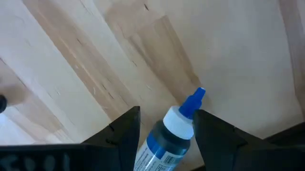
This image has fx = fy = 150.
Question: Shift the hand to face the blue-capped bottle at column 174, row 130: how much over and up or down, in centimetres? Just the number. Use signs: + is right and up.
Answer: (+0.6, -1.7)

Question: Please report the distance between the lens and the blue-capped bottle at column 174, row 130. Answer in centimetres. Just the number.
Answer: 11.9

